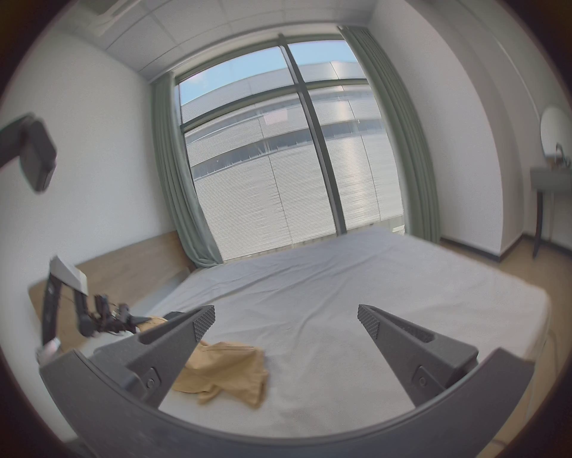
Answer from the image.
Question: Out of the spot at column 249, row 267 and the spot at column 262, row 183, which one is the farther away?
Answer: the spot at column 262, row 183

Question: How far away from the viewer does the spot at column 284, row 363 sit? Roughly is fine.
Answer: 366 mm

Question: Need the camera-distance difference: the spot at column 364, row 157 minus the spot at column 215, row 295. Roughly is fine.
Answer: 449 mm

Question: What depth does the camera see the spot at column 357, row 300 at? Roughly is fine.
Answer: 536 mm

Question: From the camera, how far is the spot at column 308, row 309? Roughly is fine.
Answer: 573 mm

